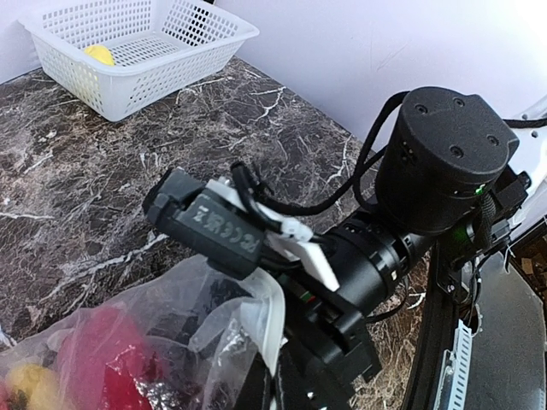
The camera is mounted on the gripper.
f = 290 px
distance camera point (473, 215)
156 millimeters.
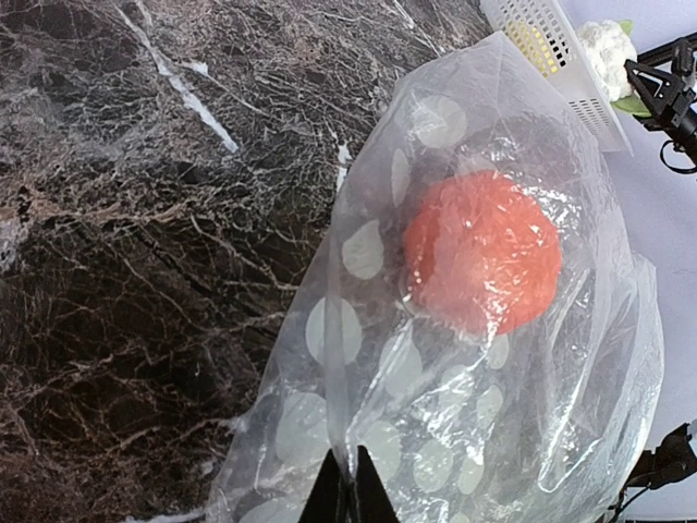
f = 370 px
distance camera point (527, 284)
146 millimeters.
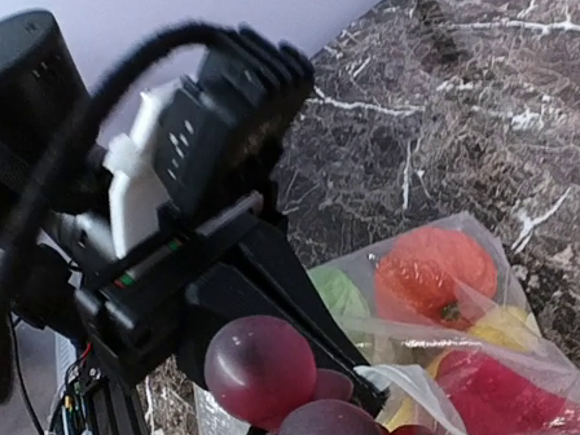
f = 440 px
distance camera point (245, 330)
82 millimeters.
